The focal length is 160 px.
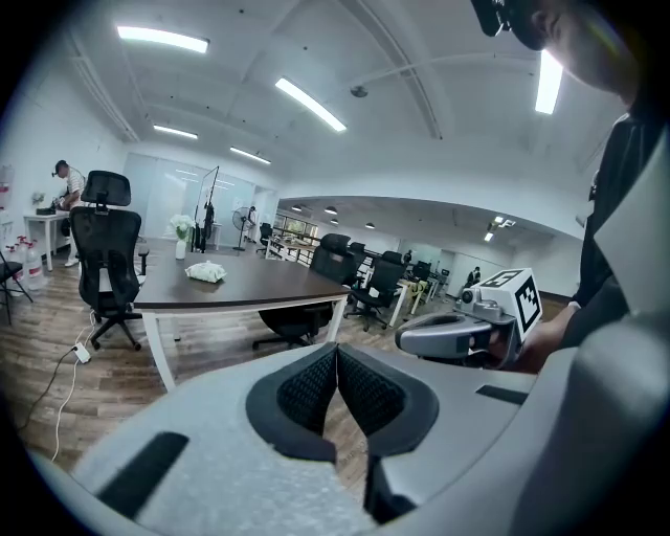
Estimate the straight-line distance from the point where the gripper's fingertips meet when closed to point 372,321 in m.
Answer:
2.493

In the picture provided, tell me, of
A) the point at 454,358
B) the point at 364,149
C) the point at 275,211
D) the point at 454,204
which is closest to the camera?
the point at 454,358

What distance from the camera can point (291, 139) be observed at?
3766 millimetres

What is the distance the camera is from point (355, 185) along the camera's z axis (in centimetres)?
341.1

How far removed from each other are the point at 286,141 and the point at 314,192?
1826 millimetres

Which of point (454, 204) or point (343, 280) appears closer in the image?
point (343, 280)

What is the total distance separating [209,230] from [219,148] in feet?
9.016

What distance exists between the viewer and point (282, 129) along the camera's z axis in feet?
10.851

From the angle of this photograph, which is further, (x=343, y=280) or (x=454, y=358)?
(x=343, y=280)

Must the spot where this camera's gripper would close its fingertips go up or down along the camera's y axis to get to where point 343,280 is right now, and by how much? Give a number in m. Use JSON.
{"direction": "down", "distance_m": 0.073}

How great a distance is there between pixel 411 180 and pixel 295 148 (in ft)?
12.288

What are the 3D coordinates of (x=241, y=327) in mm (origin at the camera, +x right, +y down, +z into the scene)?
(-987, 665, 1479)

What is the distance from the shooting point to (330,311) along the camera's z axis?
1.260 meters

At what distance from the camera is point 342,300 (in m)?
1.174

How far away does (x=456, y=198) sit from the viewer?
2069 millimetres

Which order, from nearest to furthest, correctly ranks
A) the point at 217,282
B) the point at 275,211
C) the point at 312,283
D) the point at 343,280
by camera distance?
the point at 217,282, the point at 312,283, the point at 343,280, the point at 275,211

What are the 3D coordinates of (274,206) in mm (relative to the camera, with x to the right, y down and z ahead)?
(-2113, -2072, 5253)

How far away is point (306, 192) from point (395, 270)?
374.7cm

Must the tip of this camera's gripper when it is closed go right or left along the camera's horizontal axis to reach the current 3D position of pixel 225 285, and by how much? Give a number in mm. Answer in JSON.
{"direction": "left", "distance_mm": 543}

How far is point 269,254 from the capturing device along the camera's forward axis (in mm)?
4129

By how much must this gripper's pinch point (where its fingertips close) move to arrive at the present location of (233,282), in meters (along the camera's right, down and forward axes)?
(-0.537, 0.038, 0.642)

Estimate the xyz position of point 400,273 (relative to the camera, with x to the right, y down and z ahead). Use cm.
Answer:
(96.1, 13.0, 219.3)

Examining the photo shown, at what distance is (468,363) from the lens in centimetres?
13.6

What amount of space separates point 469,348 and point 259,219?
237.98 inches

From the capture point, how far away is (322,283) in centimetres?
117.6

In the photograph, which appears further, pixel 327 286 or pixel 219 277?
pixel 327 286

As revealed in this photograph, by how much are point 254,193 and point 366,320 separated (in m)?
5.354
